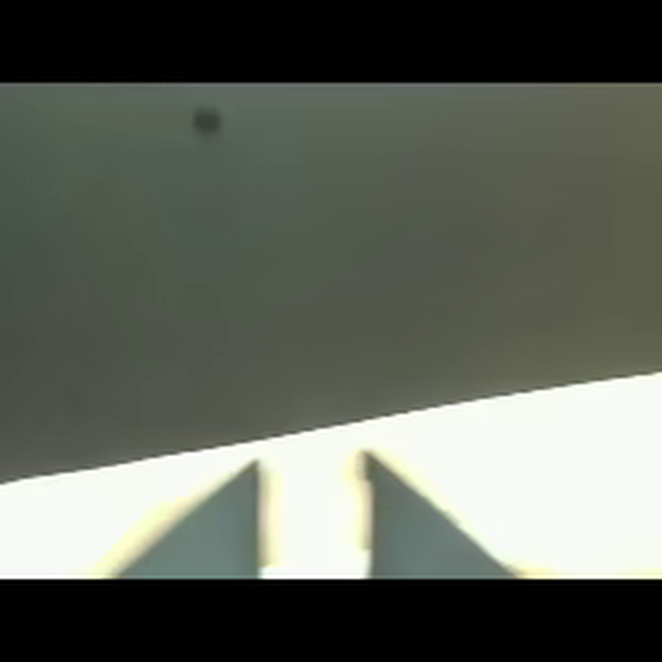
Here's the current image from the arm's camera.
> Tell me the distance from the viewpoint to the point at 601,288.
Around 39.7 cm.
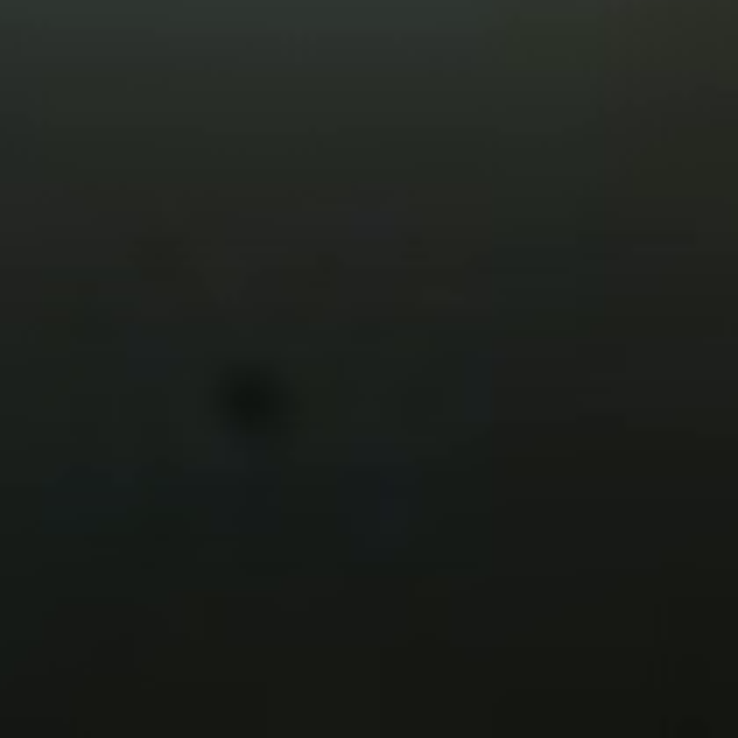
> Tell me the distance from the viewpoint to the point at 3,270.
Around 65.7 cm.
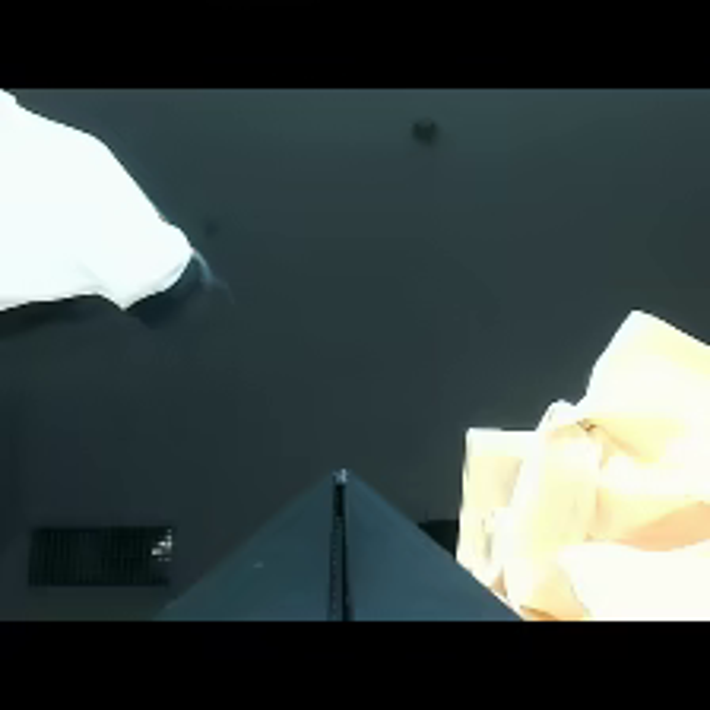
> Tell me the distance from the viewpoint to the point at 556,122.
Around 48.5 cm.
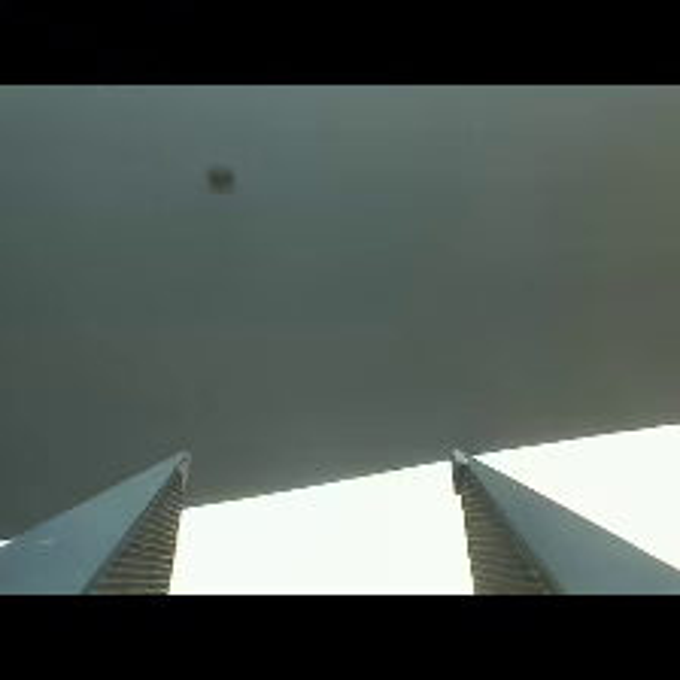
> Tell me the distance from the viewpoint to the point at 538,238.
Around 45.6 cm.
